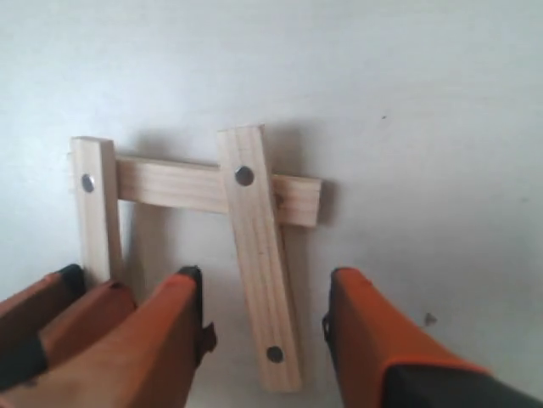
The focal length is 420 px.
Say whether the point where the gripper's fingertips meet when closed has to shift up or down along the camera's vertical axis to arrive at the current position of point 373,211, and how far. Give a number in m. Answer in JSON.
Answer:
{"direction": "up", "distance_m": 0.023}

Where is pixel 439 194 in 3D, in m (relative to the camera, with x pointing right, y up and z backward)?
(0.059, -0.003, -0.147)

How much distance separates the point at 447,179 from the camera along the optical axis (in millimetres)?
145

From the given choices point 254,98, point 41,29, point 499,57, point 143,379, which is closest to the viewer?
point 143,379

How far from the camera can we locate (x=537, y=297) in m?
0.142

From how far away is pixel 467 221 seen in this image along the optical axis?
14.5 centimetres

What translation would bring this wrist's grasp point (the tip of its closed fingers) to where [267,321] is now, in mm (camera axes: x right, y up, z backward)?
(0, -18, -35)

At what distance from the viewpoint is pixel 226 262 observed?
0.585 feet

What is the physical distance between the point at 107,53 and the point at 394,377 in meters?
0.167

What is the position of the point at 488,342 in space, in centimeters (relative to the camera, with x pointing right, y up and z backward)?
(7.8, -5.6, -15.0)

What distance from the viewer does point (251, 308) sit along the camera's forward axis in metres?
0.155

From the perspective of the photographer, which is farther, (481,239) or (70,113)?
(70,113)

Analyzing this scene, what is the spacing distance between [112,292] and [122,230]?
3.8 centimetres

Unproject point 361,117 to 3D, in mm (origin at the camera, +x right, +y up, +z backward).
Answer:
(33, 25, -150)

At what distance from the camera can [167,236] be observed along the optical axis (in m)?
0.186

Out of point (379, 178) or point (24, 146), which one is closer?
point (379, 178)

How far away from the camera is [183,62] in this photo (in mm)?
169

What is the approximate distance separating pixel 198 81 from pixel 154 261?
82mm

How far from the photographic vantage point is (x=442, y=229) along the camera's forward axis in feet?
0.487

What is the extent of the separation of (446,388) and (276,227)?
0.089 metres

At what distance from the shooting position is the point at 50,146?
0.198 metres

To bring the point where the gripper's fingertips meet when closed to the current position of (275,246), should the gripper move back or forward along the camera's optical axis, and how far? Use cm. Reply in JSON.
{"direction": "forward", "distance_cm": 2.6}

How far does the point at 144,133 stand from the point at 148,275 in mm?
65

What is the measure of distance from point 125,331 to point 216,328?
0.110 metres

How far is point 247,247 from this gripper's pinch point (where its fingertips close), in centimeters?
3.2

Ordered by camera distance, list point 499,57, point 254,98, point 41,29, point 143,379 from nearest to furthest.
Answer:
point 143,379
point 499,57
point 254,98
point 41,29

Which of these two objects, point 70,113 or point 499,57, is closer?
point 499,57
